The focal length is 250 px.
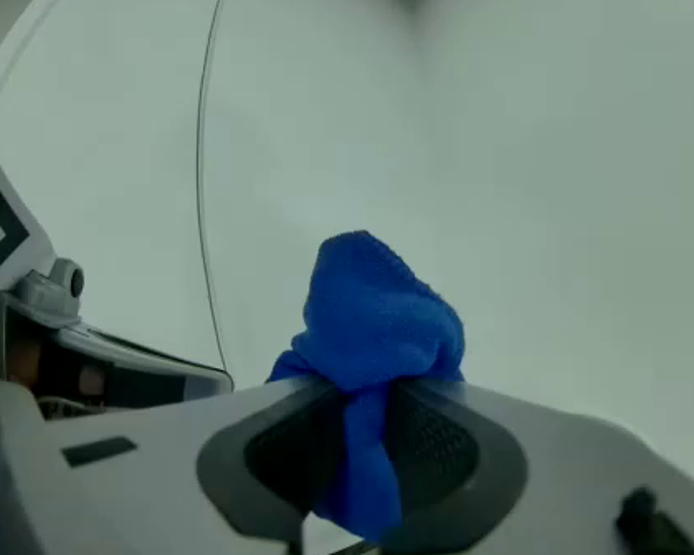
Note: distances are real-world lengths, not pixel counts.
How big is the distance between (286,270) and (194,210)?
27.9cm

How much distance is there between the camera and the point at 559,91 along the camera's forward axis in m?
0.423

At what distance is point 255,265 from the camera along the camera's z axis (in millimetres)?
625

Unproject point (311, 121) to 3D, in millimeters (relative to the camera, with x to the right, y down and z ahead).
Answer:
(-115, -475, 675)

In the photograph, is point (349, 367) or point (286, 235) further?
point (286, 235)

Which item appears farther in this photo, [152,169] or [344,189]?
[344,189]

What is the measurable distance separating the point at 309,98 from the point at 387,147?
0.310 m

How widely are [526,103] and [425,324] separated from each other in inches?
32.53

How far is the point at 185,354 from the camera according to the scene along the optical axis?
54.7 centimetres

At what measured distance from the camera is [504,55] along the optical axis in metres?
0.533

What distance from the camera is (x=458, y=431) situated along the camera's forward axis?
2.47 inches

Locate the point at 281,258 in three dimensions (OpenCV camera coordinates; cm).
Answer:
(-17.3, -4.9, 65.4)

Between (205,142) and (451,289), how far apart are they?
883 mm

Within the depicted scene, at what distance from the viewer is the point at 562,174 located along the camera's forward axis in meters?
0.470

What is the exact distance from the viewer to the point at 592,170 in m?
0.401

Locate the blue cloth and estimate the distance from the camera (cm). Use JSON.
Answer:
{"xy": [370, 339], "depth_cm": 9.8}

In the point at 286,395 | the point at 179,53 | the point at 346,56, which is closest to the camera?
the point at 286,395

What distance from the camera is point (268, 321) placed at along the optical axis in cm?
64.4
